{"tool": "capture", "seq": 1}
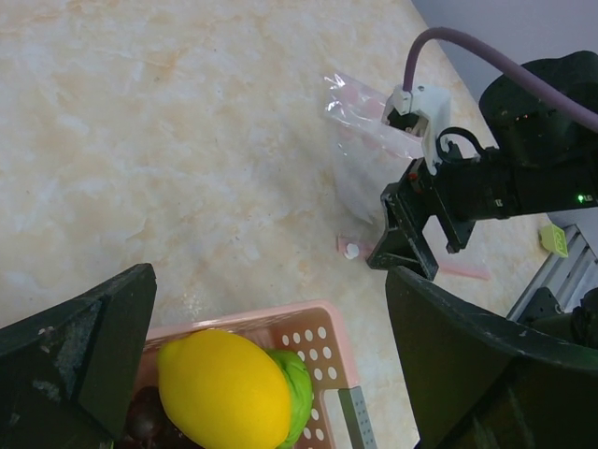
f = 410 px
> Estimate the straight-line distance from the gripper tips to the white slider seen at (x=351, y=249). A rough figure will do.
31 cm.
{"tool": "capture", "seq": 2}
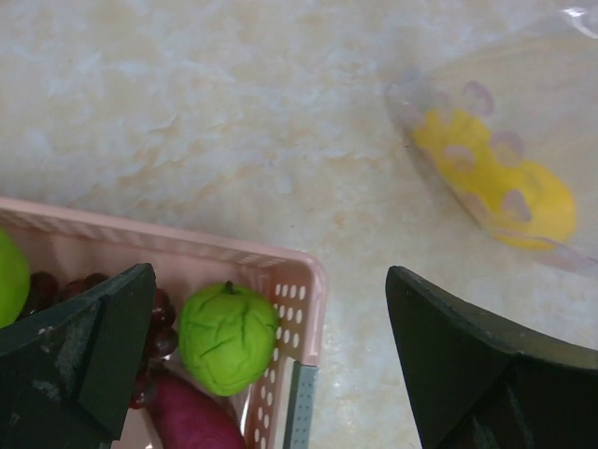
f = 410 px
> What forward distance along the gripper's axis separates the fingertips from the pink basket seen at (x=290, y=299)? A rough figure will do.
5 cm.
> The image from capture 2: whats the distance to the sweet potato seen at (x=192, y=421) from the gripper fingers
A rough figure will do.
16 cm.
